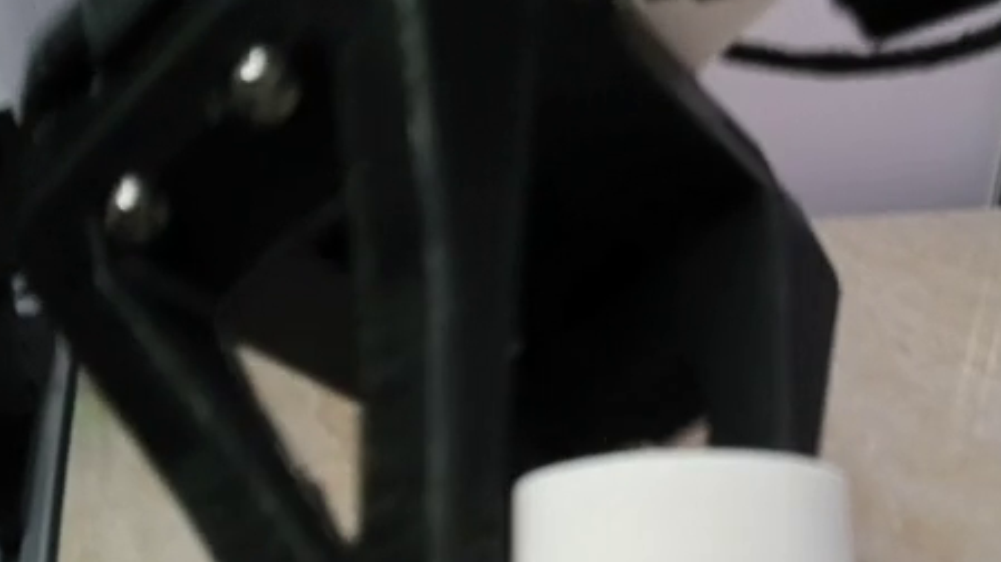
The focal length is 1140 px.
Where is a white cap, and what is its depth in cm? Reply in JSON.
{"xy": [640, 538], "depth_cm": 8.0}
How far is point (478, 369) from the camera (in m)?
0.092
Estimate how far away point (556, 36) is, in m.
0.130
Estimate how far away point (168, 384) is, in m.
0.105
